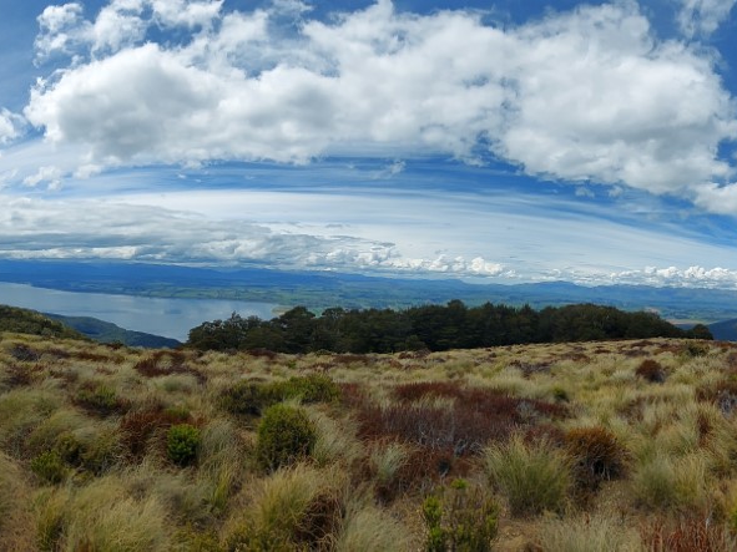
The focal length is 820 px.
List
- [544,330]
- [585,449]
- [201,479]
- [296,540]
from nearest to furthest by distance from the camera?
[296,540] < [201,479] < [585,449] < [544,330]

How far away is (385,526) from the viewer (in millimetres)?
5812

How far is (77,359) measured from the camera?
19.5m

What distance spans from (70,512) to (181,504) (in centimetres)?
107

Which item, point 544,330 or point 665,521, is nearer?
point 665,521

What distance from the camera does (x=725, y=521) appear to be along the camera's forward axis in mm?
6473

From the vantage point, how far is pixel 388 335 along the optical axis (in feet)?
220

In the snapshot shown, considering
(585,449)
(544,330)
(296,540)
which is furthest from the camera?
(544,330)

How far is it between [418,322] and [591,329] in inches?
631

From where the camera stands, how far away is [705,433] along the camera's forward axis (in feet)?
33.9

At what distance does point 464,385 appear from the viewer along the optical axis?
609 inches

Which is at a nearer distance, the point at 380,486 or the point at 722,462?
the point at 380,486

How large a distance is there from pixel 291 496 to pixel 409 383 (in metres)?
9.99

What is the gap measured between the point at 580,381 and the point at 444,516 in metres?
10.9

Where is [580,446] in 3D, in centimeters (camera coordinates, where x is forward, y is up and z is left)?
(852, -172, -202)

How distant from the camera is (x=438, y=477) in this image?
7.57m

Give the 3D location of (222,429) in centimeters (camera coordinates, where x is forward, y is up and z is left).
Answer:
(860, -164, 165)

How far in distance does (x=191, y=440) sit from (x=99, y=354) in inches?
603

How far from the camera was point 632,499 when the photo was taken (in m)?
7.73

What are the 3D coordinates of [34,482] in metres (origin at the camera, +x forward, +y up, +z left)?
(7.03, -1.86, 3.07)

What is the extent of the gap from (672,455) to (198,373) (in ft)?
34.7

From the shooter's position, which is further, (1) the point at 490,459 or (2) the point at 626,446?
(2) the point at 626,446

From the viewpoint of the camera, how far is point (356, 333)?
221 feet
